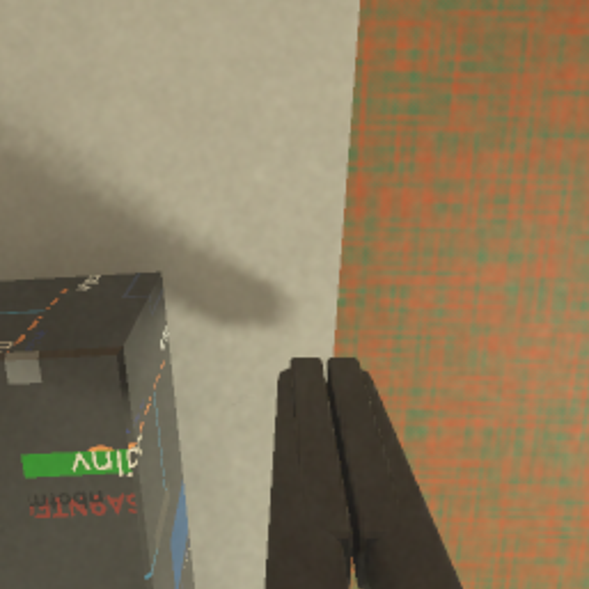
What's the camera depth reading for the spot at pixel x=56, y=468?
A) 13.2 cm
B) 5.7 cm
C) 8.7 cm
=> C) 8.7 cm
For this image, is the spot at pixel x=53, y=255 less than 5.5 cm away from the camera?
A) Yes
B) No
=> B) No
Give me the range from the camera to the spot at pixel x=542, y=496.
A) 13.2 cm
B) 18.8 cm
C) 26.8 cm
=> A) 13.2 cm
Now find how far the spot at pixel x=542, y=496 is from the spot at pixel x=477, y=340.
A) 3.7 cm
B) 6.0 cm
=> A) 3.7 cm
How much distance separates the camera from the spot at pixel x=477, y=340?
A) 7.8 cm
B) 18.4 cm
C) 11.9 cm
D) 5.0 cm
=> C) 11.9 cm
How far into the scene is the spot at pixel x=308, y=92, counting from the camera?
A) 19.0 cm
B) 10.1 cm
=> B) 10.1 cm
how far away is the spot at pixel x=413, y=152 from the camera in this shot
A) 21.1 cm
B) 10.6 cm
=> B) 10.6 cm
